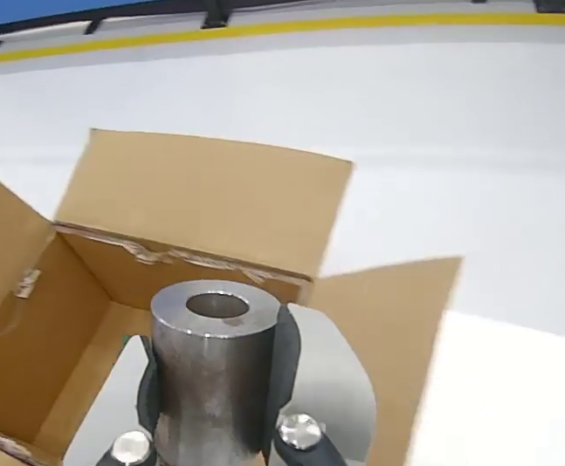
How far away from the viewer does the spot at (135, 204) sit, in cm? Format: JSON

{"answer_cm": 45.1}

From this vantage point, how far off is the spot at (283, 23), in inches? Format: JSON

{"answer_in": 89.6}

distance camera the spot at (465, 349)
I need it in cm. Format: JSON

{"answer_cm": 48.5}

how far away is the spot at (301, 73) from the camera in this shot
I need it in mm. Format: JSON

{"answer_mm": 1991}

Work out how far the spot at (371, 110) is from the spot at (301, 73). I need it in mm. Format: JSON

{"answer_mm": 399}

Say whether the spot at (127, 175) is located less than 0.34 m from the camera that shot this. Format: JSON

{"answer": false}

